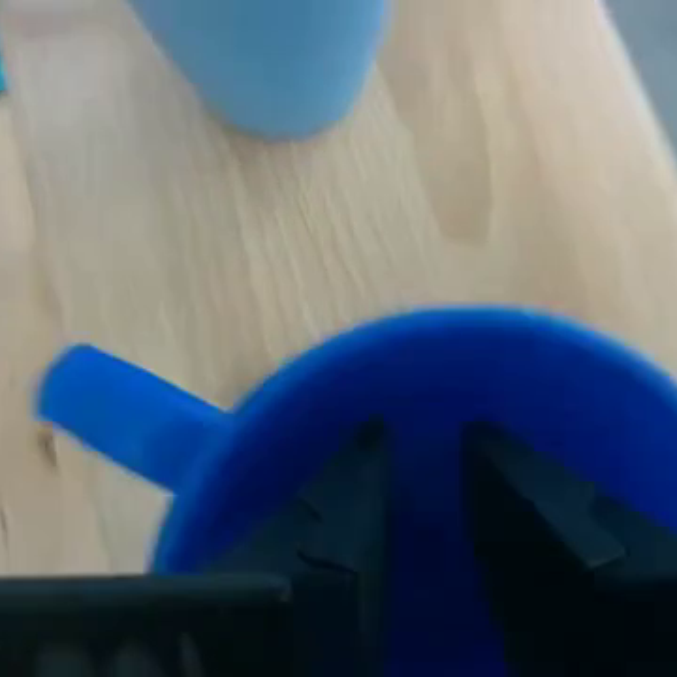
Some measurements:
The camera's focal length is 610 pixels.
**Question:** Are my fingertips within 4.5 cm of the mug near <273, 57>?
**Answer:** No.

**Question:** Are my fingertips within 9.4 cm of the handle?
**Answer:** Yes.

